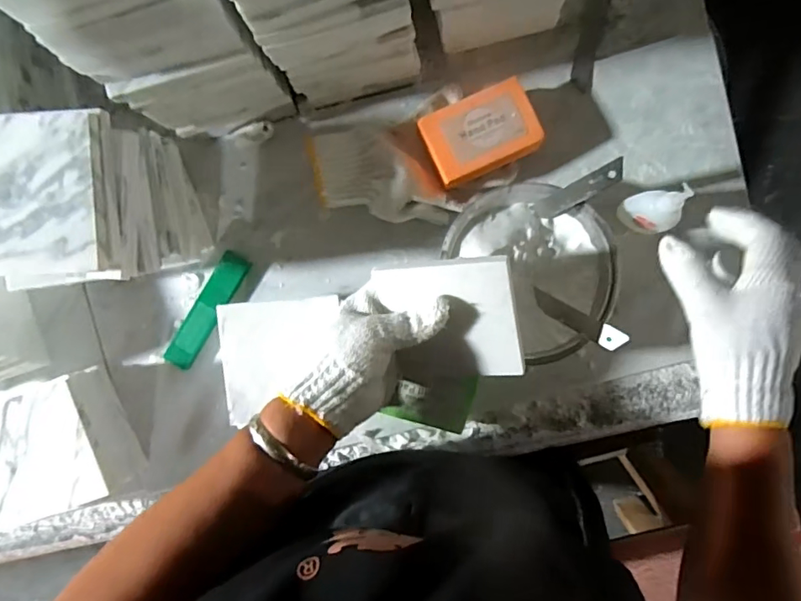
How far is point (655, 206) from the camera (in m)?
0.411
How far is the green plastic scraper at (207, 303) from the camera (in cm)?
46.6
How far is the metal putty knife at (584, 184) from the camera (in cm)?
42.3
